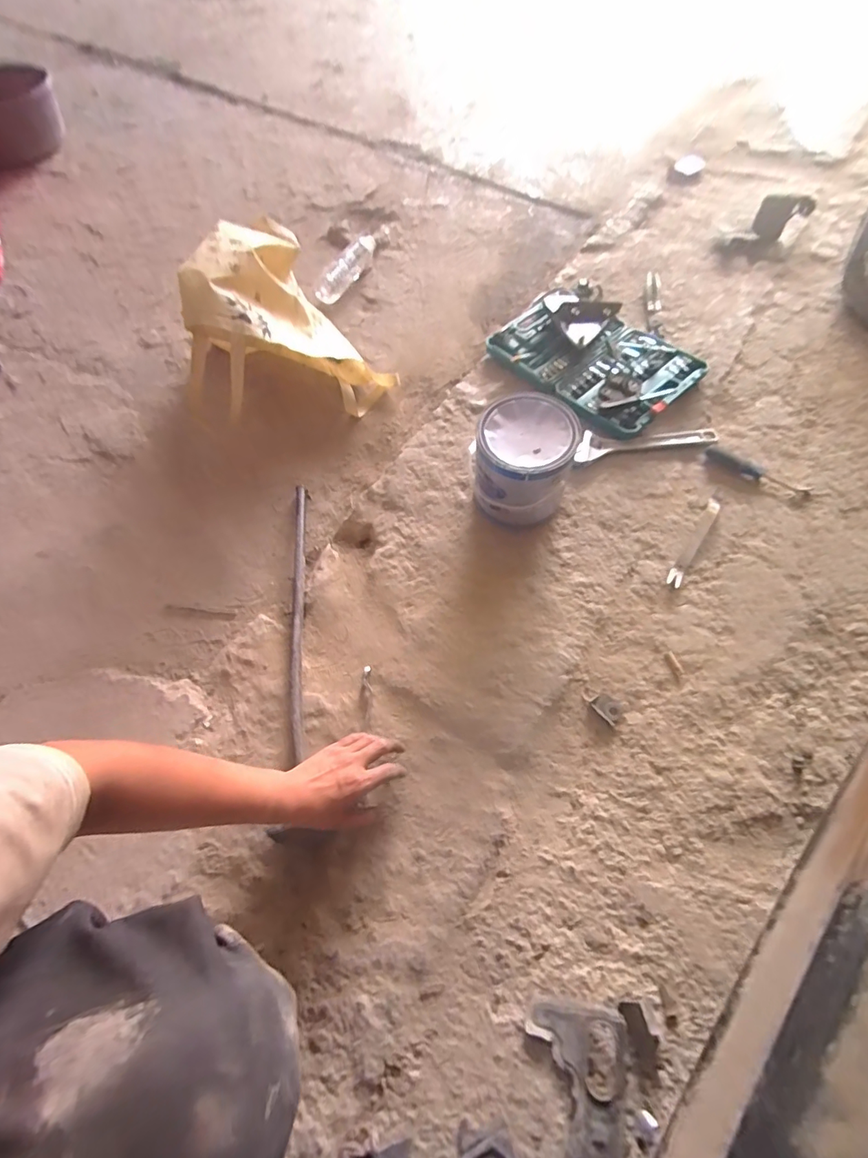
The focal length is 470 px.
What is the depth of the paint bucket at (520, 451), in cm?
77.2
